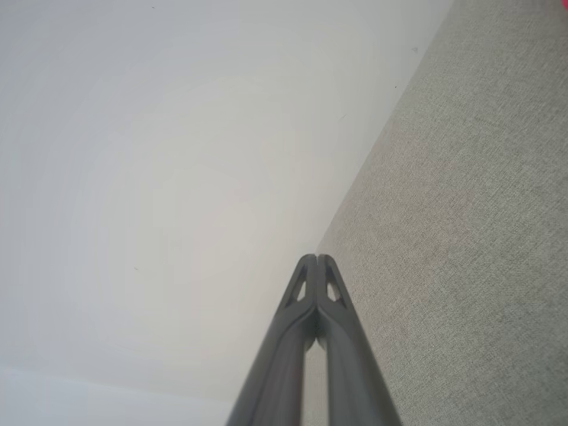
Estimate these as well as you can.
range to the point at (468,399): 0.15 meters
depth reading for the point at (519,191): 0.15 meters
Distance (the point at (39,136), the point at (468,399)): 0.62 meters
the point at (39,136) vs the point at (157,207) farther: The point at (157,207)
